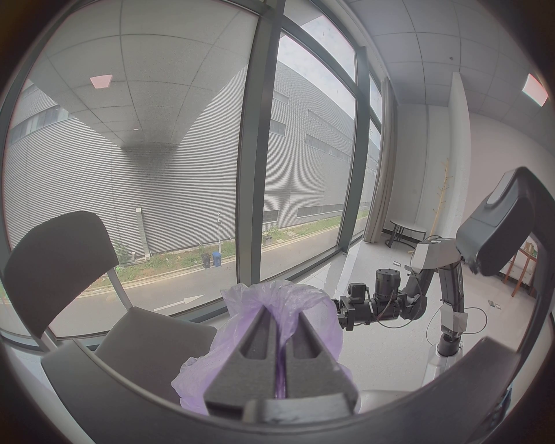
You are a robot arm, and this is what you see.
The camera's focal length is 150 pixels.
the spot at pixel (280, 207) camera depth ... 107.6 cm
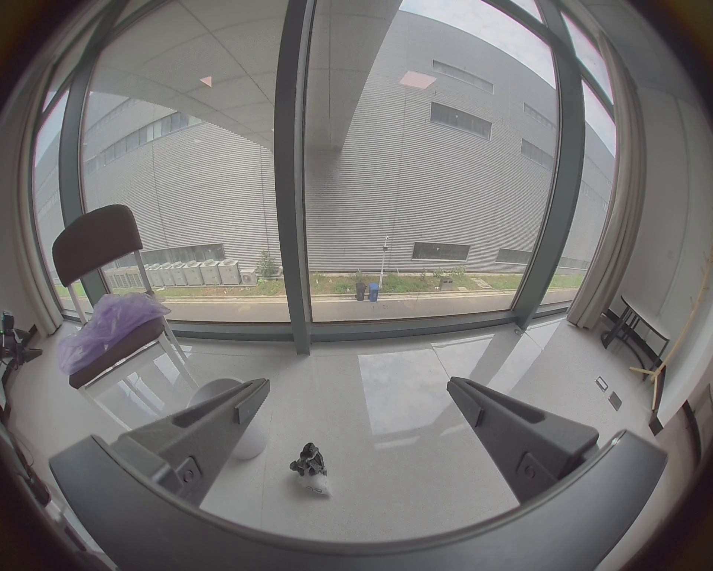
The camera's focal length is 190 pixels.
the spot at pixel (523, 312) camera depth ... 109.6 cm
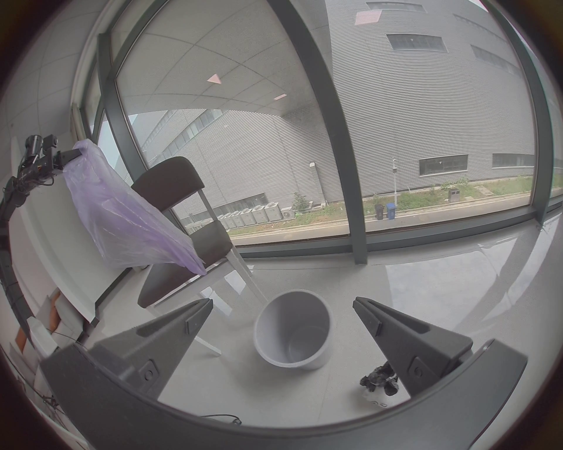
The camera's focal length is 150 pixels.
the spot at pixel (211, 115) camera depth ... 67.2 cm
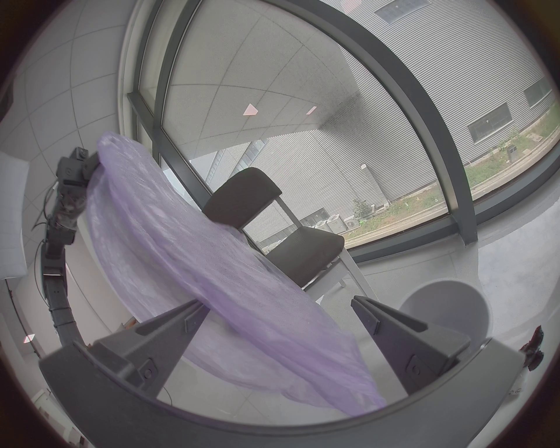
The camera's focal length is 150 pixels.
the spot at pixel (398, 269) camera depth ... 57.8 cm
